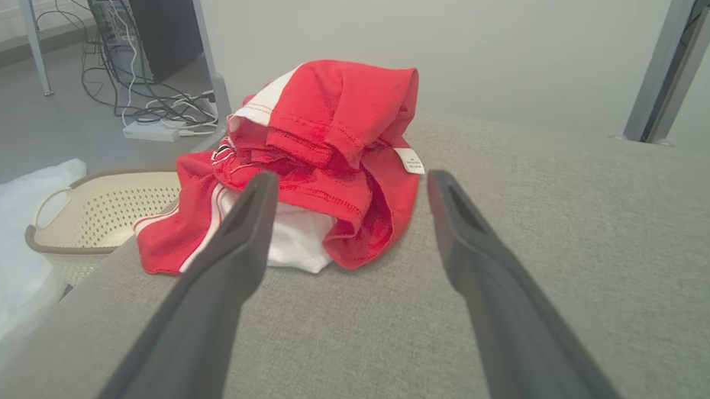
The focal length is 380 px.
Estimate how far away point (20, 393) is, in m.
0.221
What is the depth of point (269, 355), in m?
0.227
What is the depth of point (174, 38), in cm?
170.9
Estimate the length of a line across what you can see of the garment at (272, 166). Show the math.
True size ≈ 20.8 cm
Endpoints: (177, 167), (403, 165)
Size in the image = √((403 − 177)² + (167 − 165)²) = 226 px
